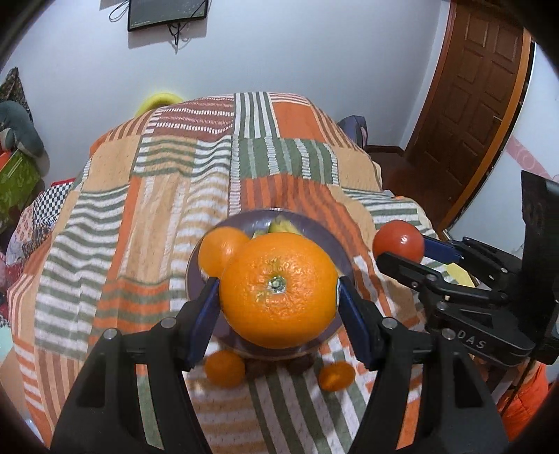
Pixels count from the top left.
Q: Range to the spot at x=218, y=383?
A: 14.3 cm or so.
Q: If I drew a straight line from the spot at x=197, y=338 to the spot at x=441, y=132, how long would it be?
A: 213.3 cm or so.
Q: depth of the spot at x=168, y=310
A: Estimated at 19.3 cm.
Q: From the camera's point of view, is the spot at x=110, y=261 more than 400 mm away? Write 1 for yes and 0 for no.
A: 0
